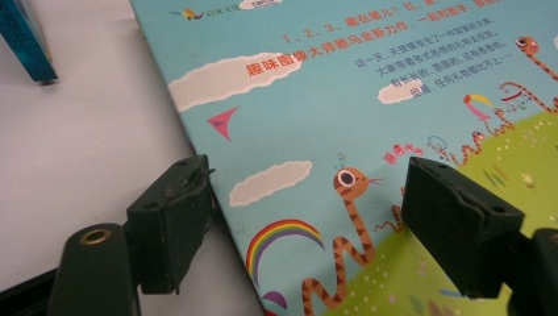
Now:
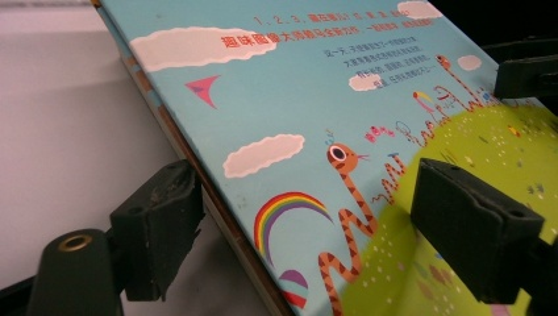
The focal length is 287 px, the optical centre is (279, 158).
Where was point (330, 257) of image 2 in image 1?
moved
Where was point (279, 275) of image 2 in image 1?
moved
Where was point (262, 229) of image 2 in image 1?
moved
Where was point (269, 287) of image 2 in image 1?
on the gripper
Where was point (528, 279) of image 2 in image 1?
on the gripper
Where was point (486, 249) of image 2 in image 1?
on the gripper
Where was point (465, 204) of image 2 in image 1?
on the gripper
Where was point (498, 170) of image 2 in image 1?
out of view
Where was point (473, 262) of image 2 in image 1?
on the gripper
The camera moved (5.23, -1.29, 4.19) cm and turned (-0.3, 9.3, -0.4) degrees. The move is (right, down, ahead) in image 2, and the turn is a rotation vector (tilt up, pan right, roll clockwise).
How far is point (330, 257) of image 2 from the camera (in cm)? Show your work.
In image 1: it moved, so can't triangulate
Depth ≈ 8.1 cm
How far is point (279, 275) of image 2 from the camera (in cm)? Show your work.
In image 1: it moved, so can't triangulate
Depth ≈ 7.3 cm
